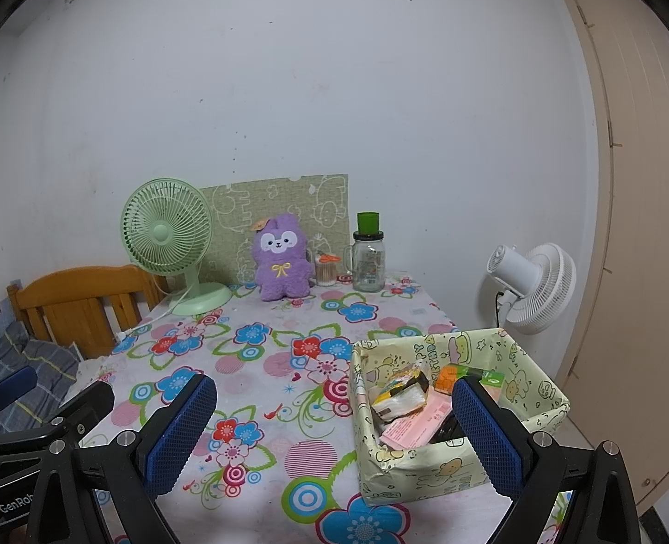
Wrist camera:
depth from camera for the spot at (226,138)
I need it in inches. 26.7
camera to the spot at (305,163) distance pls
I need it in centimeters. 72.7
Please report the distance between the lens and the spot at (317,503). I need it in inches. 8.2
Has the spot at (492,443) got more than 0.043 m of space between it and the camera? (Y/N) Y
